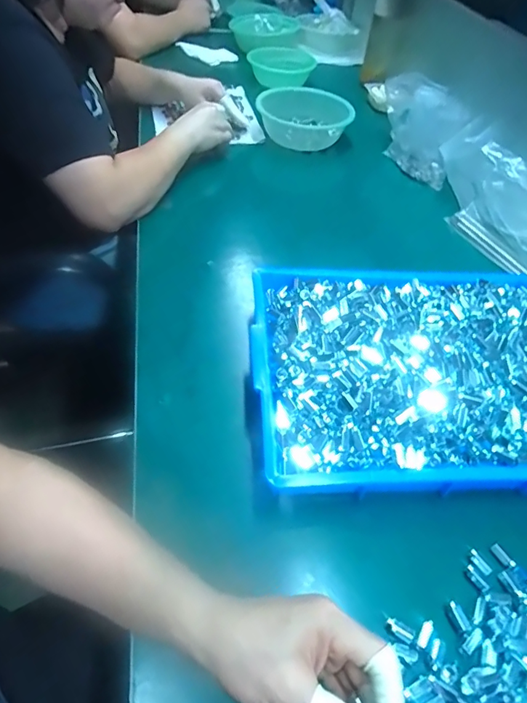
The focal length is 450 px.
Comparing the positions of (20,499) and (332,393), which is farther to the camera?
(332,393)

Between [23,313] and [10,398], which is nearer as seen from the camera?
[23,313]

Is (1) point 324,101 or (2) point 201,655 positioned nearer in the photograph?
(2) point 201,655

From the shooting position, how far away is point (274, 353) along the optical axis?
1.564ft

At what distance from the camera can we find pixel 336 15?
1179 millimetres

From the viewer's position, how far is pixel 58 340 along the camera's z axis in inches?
37.50

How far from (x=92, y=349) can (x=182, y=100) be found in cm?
55.2

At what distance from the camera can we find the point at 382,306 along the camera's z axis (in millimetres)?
498

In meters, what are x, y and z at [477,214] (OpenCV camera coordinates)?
(0.338, -0.216, 0.718)

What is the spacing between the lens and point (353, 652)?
28.0cm

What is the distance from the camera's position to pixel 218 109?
31.53 inches

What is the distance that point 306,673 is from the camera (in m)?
0.280

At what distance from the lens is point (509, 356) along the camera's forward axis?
45.0 centimetres

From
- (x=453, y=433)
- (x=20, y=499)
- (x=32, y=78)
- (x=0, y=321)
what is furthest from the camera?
(x=0, y=321)

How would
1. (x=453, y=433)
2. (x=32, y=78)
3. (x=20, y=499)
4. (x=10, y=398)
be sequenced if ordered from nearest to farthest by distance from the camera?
(x=20, y=499) < (x=453, y=433) < (x=32, y=78) < (x=10, y=398)

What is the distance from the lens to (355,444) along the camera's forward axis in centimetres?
41.1

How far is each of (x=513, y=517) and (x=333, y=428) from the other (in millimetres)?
186

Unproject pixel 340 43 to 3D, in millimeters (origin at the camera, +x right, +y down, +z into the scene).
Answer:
(204, -819, 1208)

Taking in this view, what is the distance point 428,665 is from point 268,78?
1.144m

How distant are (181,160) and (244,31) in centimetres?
74.5

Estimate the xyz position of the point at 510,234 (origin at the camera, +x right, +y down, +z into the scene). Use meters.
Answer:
(0.355, -0.169, 0.653)

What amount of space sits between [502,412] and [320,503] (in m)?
0.191

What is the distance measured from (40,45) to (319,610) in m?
0.740
